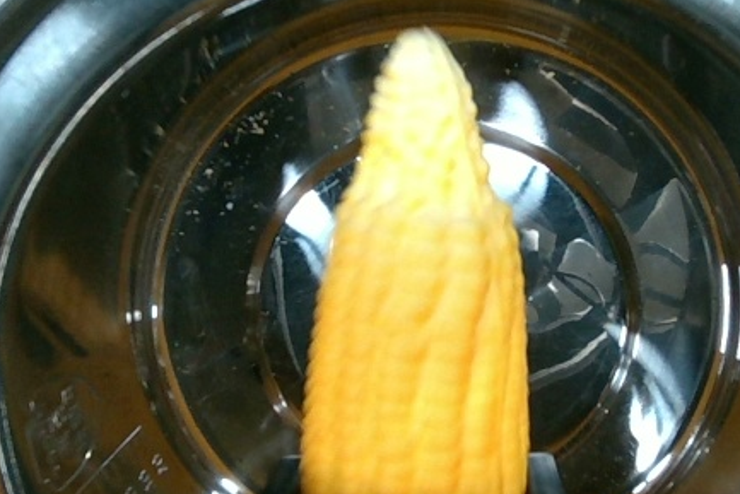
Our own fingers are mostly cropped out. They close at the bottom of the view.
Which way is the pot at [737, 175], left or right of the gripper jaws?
It's right for the pot at [737, 175].
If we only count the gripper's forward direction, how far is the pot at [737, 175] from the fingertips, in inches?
1.9 inches forward.
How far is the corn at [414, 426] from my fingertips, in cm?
3.5 centimeters away.
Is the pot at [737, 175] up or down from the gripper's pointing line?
It's up.
